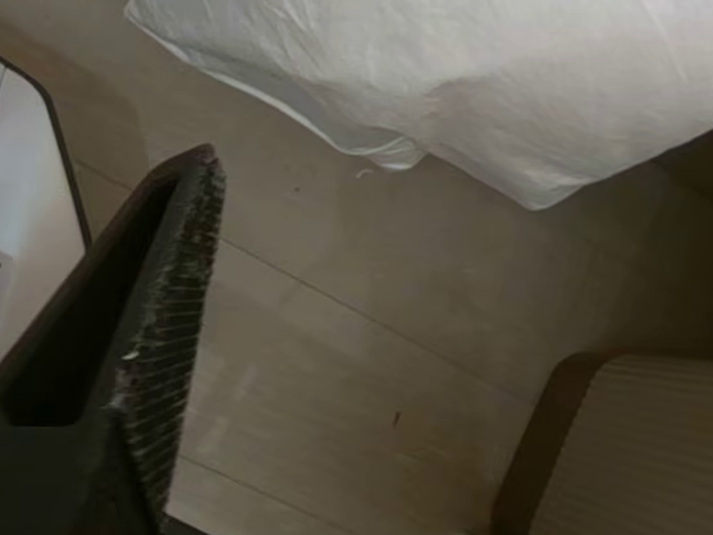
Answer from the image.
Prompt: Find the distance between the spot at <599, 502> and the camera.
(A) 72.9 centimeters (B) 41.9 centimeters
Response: (A)

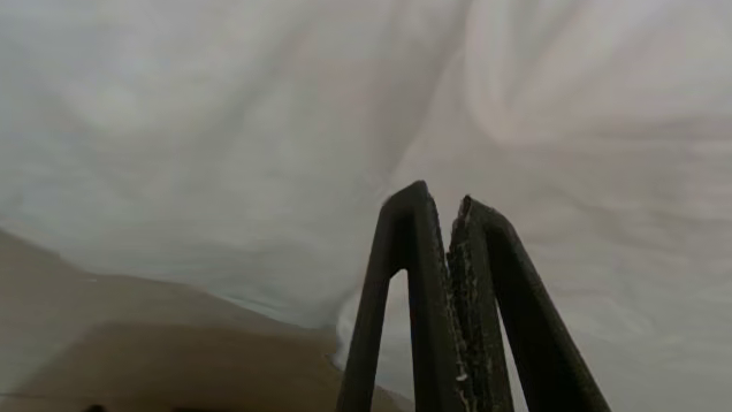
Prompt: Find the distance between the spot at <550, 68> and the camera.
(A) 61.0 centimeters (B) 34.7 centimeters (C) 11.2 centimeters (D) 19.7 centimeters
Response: (D)

